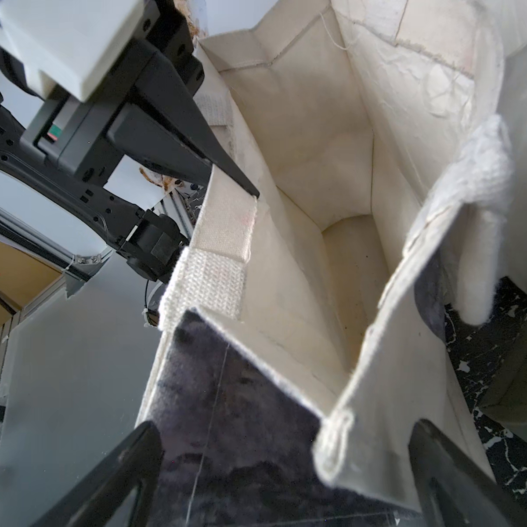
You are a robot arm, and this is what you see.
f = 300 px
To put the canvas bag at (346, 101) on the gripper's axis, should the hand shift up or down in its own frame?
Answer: up
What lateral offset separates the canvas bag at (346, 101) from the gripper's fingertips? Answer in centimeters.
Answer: right 5.0 cm
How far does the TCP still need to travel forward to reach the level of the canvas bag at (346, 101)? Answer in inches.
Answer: around 9.9 in
